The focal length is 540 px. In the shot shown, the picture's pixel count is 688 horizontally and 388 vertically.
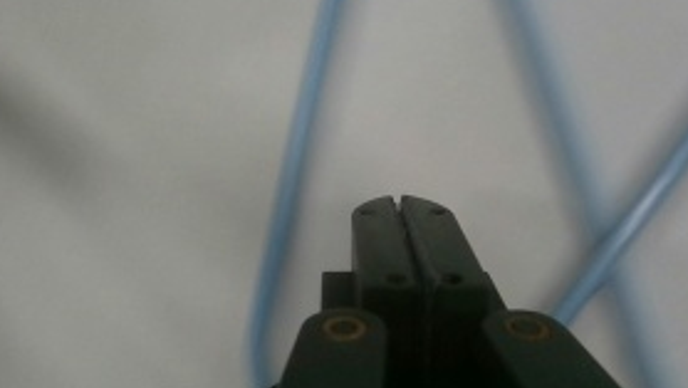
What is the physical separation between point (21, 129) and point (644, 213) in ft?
0.570

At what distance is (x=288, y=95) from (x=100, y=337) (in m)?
0.084

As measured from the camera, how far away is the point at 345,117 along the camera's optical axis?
0.452ft

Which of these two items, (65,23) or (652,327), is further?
(65,23)

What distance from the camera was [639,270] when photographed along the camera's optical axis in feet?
0.370

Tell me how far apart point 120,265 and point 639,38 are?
143 mm

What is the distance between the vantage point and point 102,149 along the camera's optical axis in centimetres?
15.7

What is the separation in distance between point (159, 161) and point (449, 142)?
80mm

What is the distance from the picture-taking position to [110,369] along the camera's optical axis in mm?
144

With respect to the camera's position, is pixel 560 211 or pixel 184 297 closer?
pixel 560 211

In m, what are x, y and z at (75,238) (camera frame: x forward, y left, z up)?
(0.154, 0.077, -0.013)

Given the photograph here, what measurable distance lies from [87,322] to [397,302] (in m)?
0.109

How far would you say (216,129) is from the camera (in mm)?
148

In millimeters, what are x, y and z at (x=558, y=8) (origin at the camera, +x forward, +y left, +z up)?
(128, -50, 44)

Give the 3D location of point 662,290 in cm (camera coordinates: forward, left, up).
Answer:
(11.1, -6.7, -2.0)

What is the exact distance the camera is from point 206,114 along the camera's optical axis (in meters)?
0.149

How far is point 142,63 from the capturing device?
158 mm

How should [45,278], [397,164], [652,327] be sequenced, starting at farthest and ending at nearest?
[45,278], [397,164], [652,327]

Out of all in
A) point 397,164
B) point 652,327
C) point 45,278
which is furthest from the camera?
point 45,278

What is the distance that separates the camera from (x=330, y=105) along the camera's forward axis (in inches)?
5.50

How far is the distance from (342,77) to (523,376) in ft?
0.318

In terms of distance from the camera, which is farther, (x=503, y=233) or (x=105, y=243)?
(x=105, y=243)

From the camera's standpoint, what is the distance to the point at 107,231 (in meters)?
0.152
